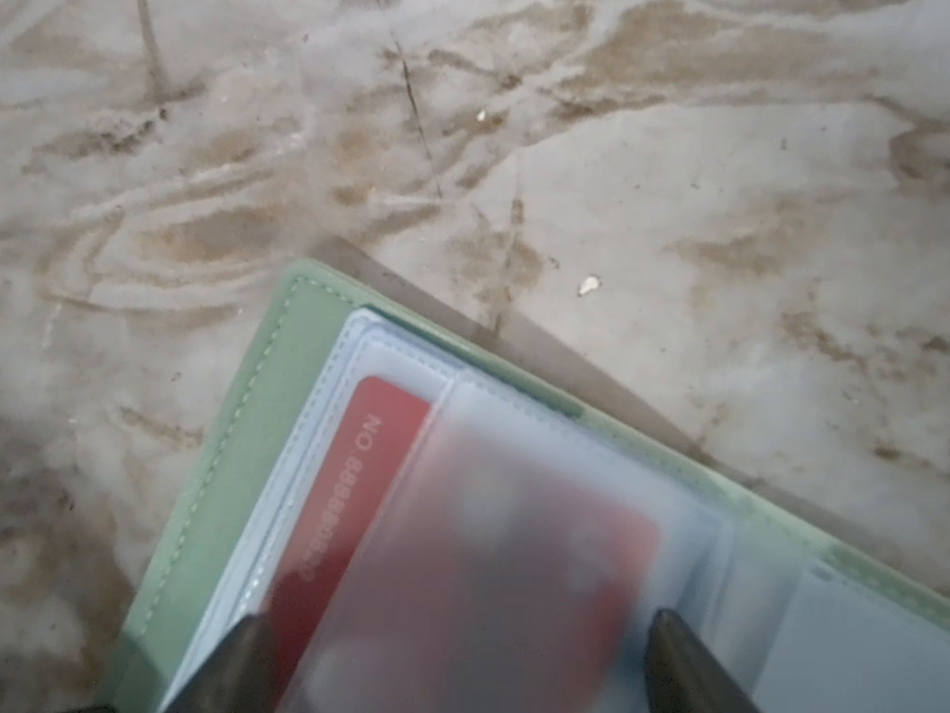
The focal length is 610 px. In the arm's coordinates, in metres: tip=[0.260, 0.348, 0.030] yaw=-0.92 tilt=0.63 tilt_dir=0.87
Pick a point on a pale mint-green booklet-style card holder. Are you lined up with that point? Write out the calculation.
Pale mint-green booklet-style card holder: pixel (461, 537)
Going straight down, the gripper lands at: (453, 638)
Gap right in the image ≈ 0.002 m
Gap up in the image ≈ 0.014 m
Image right, in the arm's axes = (cos(yaw), sin(yaw)) = (cos(-0.92), sin(-0.92)) = (0.606, -0.796)
Image up, in the arm's axes = (-sin(yaw), cos(yaw)) = (0.796, 0.606)
Move = gap right × image right + gap up × image up = 0.002 × (0.606, -0.796) + 0.014 × (0.796, 0.606) = (0.012, 0.007) m
Target = tip + move = (0.260, 0.348) + (0.012, 0.007) = (0.272, 0.355) m
Length of the move = √(0.012² + 0.007²) = 0.014 m
Lined up (within 0.02 m)? 0.014 < 0.02, so yes
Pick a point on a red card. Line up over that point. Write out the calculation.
Red card: pixel (383, 413)
Going straight down, the gripper lands at: (453, 638)
Gap right in the image ≈ -0.012 m
Gap up in the image ≈ 0.033 m
Image right, in the arm's axes = (cos(yaw), sin(yaw)) = (cos(-0.92), sin(-0.92)) = (0.606, -0.796)
Image up, in the arm's axes = (-sin(yaw), cos(yaw)) = (0.796, 0.606)
Move = gap right × image right + gap up × image up = -0.012 × (0.606, -0.796) + 0.033 × (0.796, 0.606) = (0.019, 0.030) m
Target = tip + move = (0.260, 0.348) + (0.019, 0.030) = (0.279, 0.378) m
Length of the move = √(0.019² + 0.030²) = 0.036 m
Lined up to begin with (within 0.02 m)? 0.036 ≥ 0.02, so no
